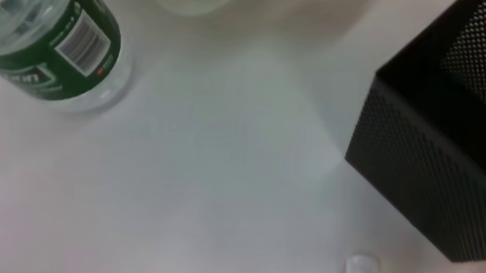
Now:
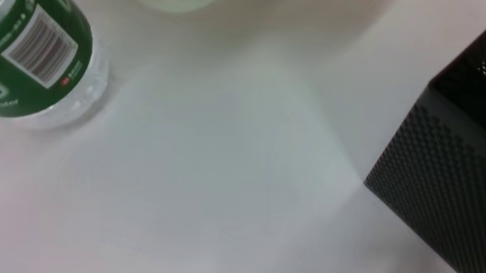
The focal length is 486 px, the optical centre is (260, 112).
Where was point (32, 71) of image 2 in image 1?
[76, 62]
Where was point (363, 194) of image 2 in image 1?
[343, 167]
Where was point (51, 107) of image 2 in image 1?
[86, 93]
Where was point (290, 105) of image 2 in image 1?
[284, 94]
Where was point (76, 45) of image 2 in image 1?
[109, 41]
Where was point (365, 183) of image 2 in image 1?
[345, 158]
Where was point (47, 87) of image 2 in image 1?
[85, 75]
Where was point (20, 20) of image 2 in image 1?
[70, 22]
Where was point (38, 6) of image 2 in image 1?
[83, 10]
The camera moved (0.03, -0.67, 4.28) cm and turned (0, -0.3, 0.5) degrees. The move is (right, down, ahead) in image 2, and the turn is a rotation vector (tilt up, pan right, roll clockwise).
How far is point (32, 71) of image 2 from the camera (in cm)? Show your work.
Same point in image 1: (76, 62)
Lens distortion: small
Corrected for the turn = (76, 62) rotated by (0, 0.3, -0.5) degrees = (78, 64)
Parallax in x = 78 - 32 = 46 px
Pixels from centre = 78 - 260 = -182 px
Depth = (focal length · move right - pixels from centre · move ahead) / parallax = (486 · 0.03 - (-182) · 4.28) / 46 = (14.58 - (-778.96)) / 46 = 793.54 / 46 = 17.3 cm
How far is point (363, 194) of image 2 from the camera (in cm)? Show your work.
Same point in image 1: (343, 167)
Lens distortion: small
Corrected for the turn = (343, 167) rotated by (0, 0.3, -0.5) degrees = (346, 166)
Parallax in y = 166 - 194 = -28 px
Pixels from centre = 166 - 112 = 54 px
Depth = (focal length · move down - pixels from centre · move ahead) / parallax = (486 · (-0.67) - 54 · 4.28) / (-28) = (-325.62 - 231.12) / (-28) = -556.74 / (-28) = 19.9 cm
